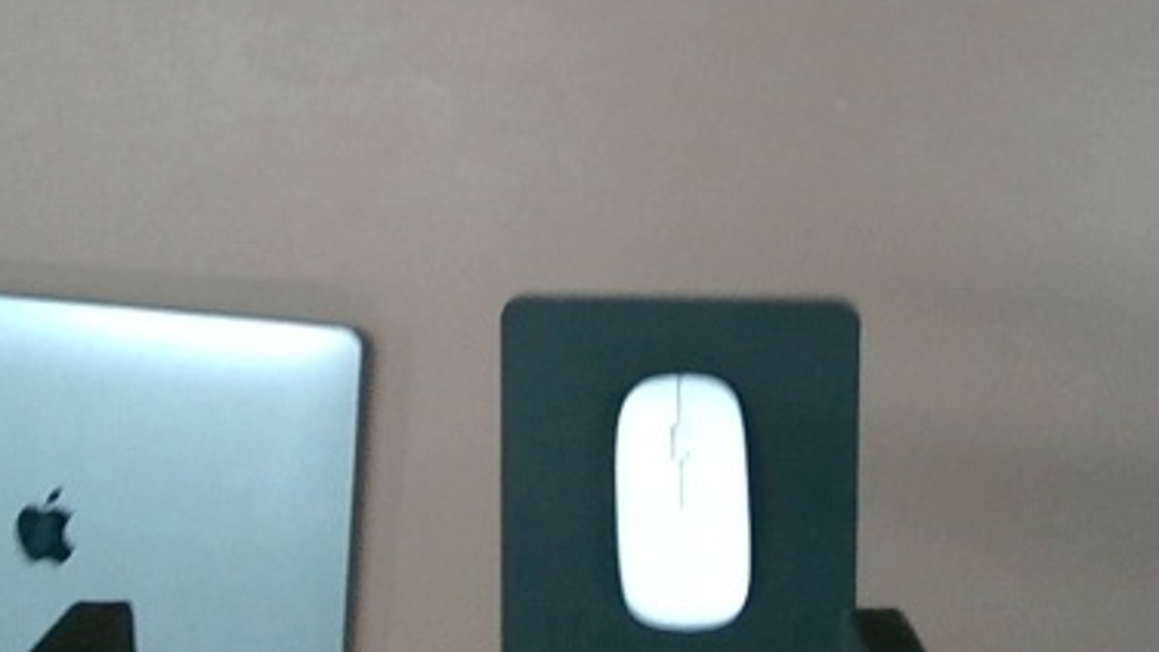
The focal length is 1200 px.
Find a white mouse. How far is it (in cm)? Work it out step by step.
Location: (681, 434)
Edges: (683, 375), (683, 631)
Apparent span = 631 - 375 = 256 px
Real span ≈ 11.5 cm
Distance from the camera = focal length × real span / apparent span = 1200 × 11.5 / 256 = 53.9 cm
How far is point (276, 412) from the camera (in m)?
0.563
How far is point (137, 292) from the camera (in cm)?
57.8
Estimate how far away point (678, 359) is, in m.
0.554
